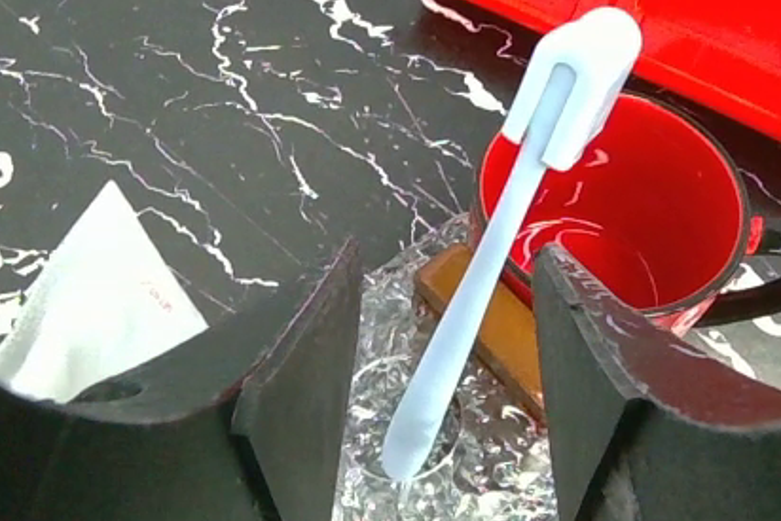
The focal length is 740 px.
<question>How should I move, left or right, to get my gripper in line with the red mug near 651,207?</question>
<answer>right</answer>
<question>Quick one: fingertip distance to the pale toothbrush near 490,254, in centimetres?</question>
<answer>2.3 centimetres</answer>
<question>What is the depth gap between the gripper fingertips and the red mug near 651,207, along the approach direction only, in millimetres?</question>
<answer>92 millimetres</answer>
